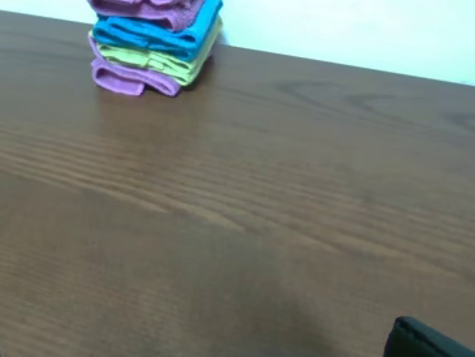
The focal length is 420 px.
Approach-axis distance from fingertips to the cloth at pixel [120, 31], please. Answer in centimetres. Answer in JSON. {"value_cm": 40.5}
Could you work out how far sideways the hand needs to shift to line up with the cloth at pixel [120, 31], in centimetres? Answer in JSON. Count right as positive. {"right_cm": -7.3}
